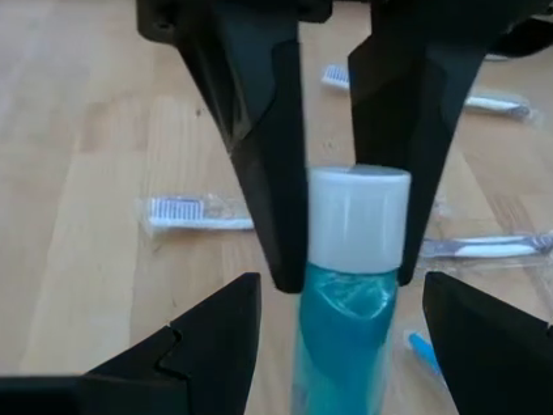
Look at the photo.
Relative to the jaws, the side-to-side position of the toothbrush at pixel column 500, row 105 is 15.9cm to the right.
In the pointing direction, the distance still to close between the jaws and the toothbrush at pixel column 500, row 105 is 27.6cm.
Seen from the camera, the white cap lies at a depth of 8.3cm.
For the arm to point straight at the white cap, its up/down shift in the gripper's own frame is 3.1cm up.
